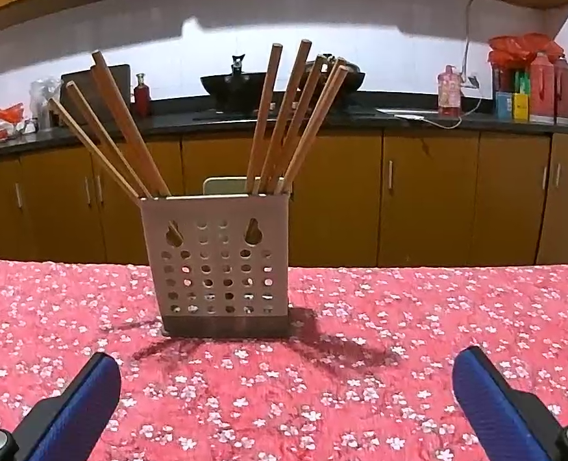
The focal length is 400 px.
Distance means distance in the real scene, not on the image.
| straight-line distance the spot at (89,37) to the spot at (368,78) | 1.51m |
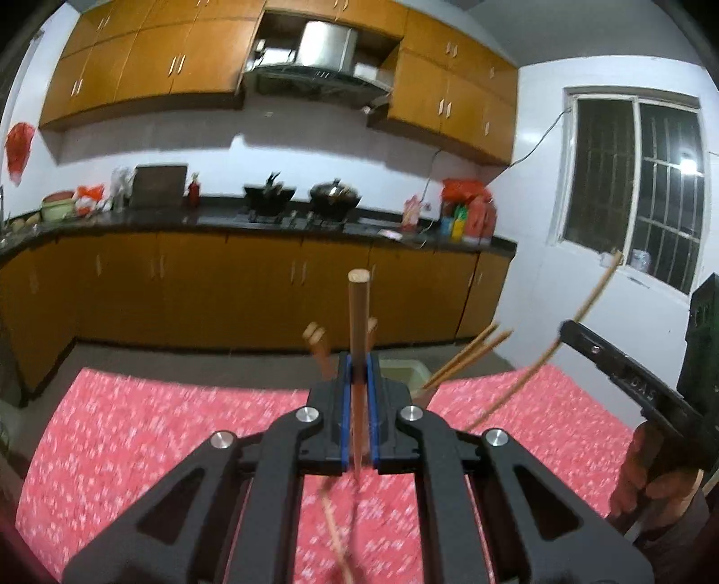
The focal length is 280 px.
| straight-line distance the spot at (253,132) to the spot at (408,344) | 1.81m |
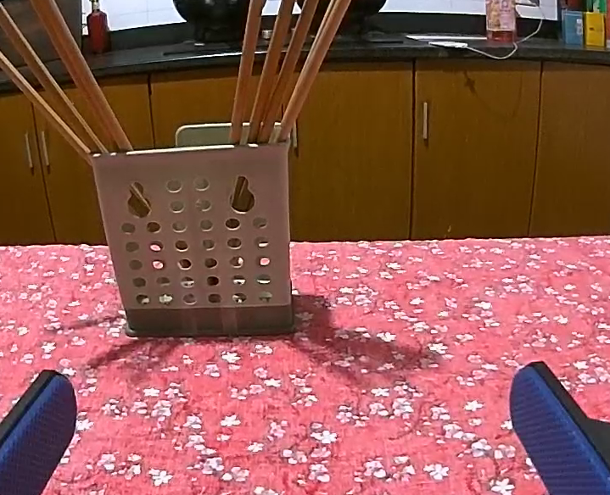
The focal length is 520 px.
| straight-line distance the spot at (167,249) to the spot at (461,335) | 0.22m |
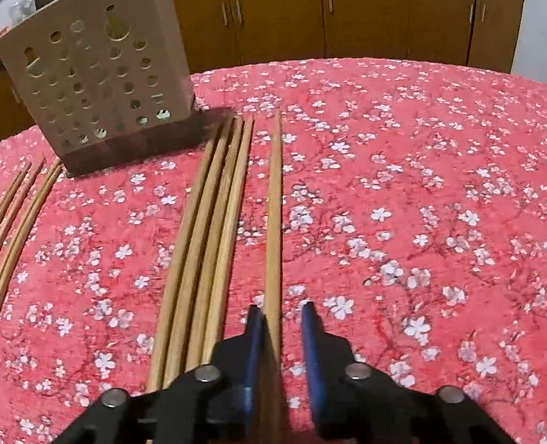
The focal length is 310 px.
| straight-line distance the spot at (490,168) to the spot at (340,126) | 0.12m |
